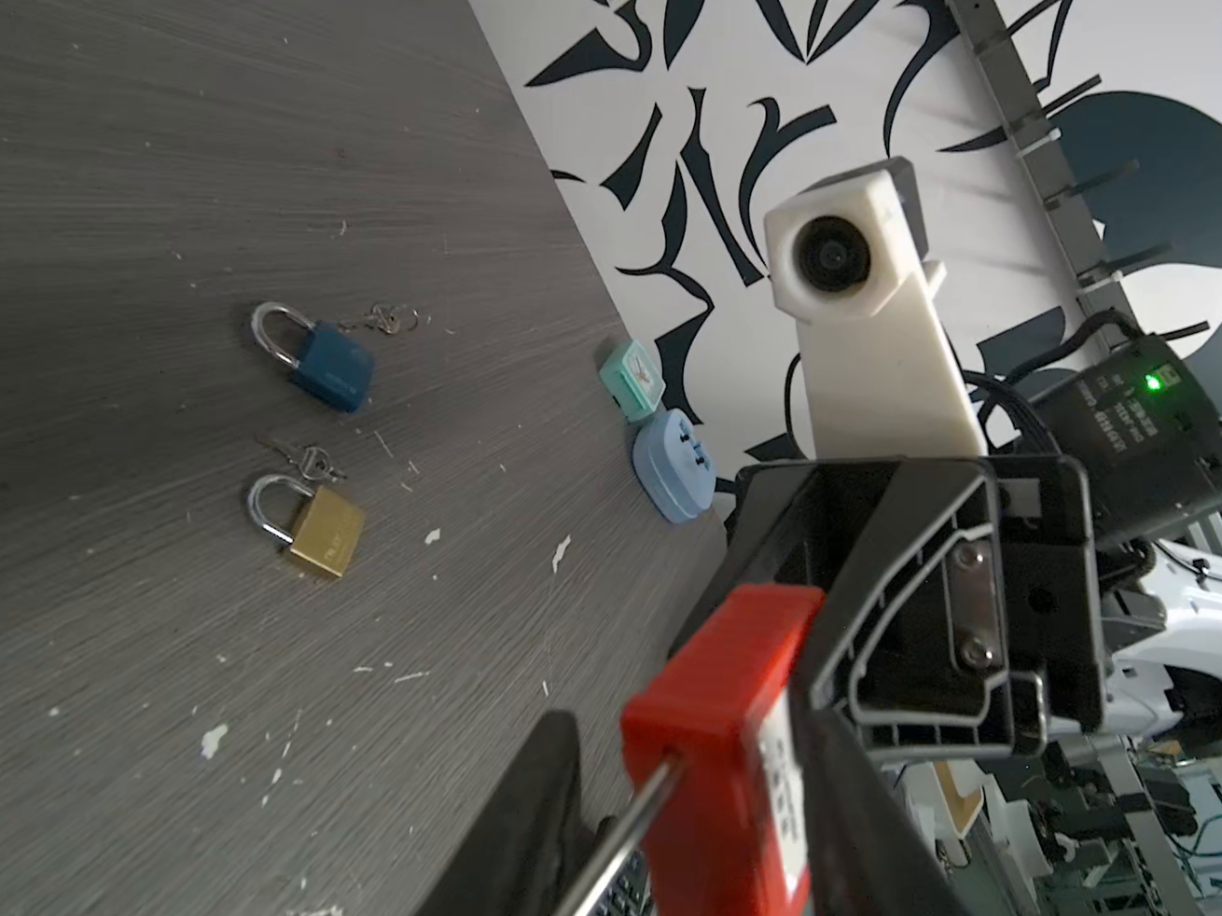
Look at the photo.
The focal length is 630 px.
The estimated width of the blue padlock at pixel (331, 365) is 1.5in.
